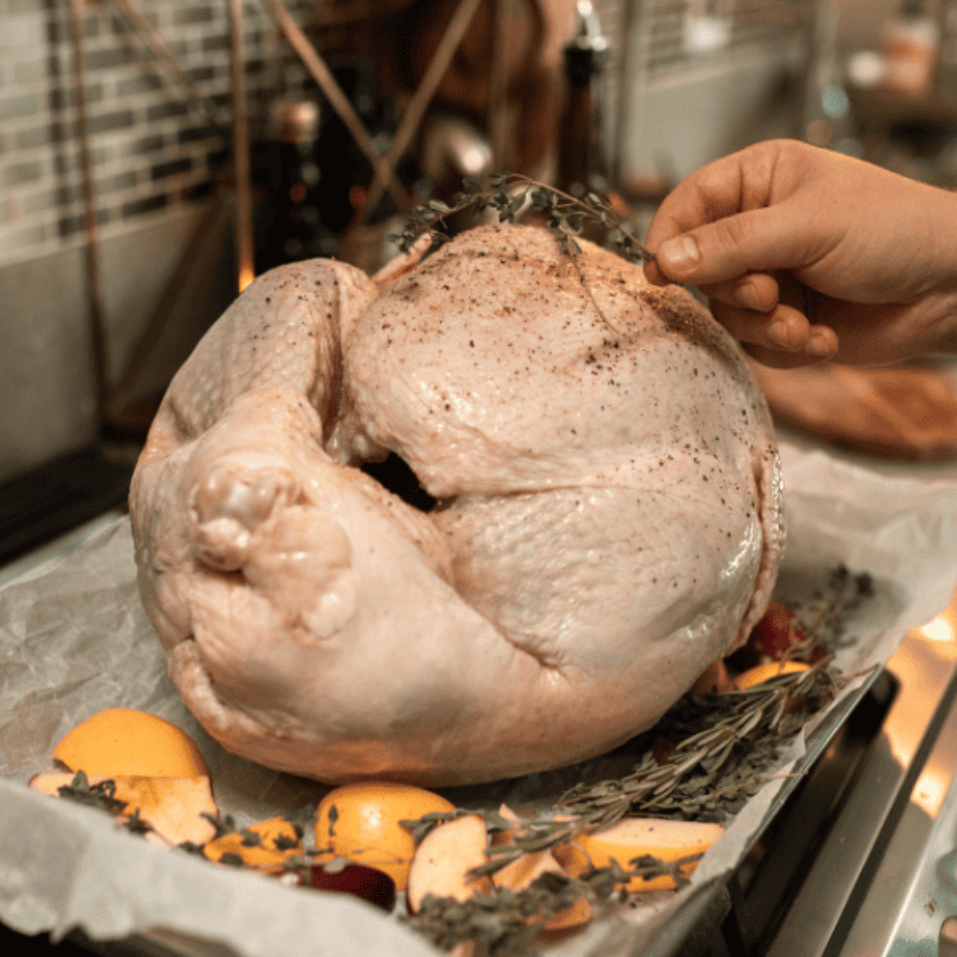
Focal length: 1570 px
[INFO] Euclidean the raw turkey seen at (509, 538)–the herb sprig seen at (519, 204): 160mm.
[INFO] more remote of the point at (415, 651) and the herb sprig seen at (519, 204): The herb sprig seen at (519, 204).
[INFO] the raw turkey seen at (509, 538) distance from lens: 649mm.
[INFO] the point at (688, 629)–the point at (401, 530) distance: 135mm.
